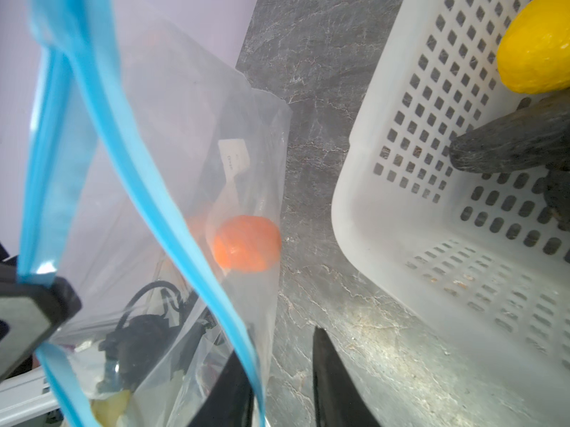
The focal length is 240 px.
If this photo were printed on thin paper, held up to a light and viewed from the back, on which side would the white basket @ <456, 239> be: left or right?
Left

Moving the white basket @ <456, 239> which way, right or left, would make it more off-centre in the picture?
Right

